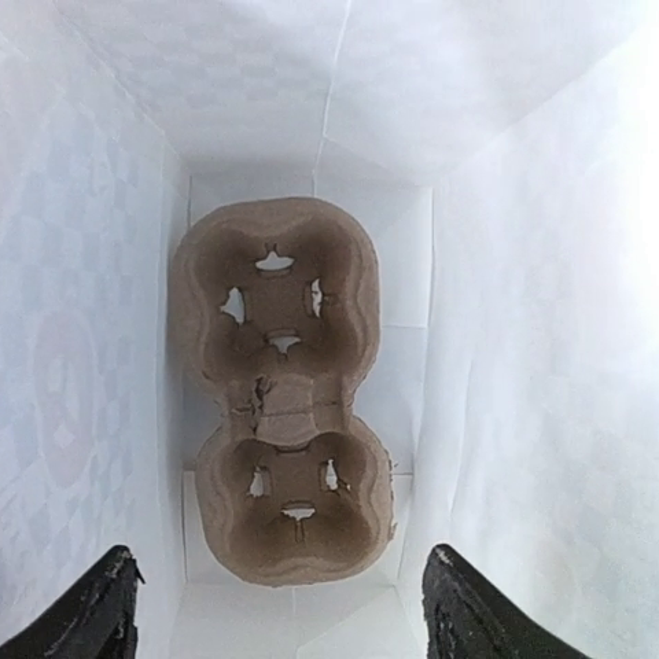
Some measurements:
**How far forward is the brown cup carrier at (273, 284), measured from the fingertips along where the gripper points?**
20.2 cm

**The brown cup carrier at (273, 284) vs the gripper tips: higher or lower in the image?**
higher

